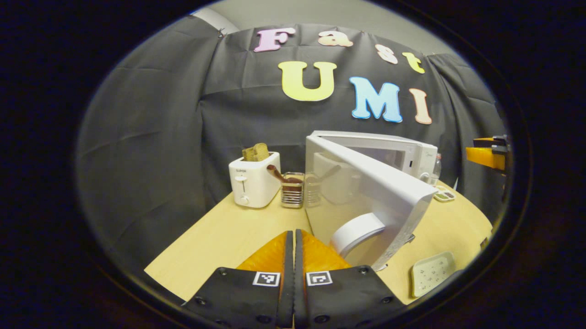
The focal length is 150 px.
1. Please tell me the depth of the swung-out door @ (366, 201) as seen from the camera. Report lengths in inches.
4.9 inches
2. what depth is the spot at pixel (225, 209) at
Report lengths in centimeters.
45.9 centimeters
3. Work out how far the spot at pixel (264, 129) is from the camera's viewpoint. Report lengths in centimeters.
80.4 centimeters
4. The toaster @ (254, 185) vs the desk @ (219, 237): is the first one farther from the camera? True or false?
true
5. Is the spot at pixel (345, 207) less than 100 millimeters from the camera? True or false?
false
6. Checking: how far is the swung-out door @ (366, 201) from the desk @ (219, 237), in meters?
0.377 meters
